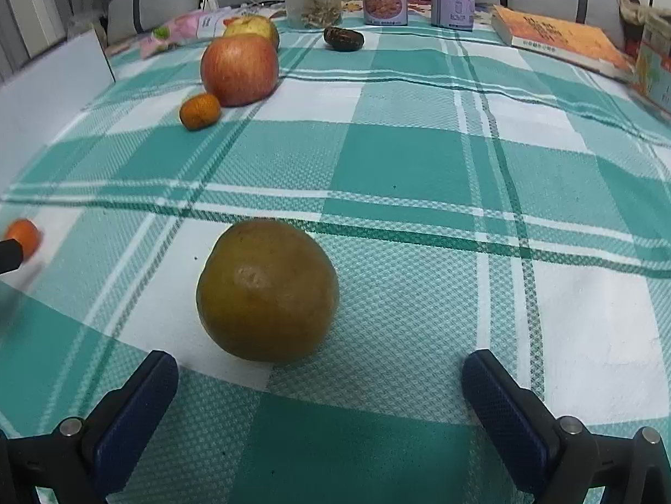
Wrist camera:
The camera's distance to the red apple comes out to 0.224 m.
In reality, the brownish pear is 0.043 m wide.
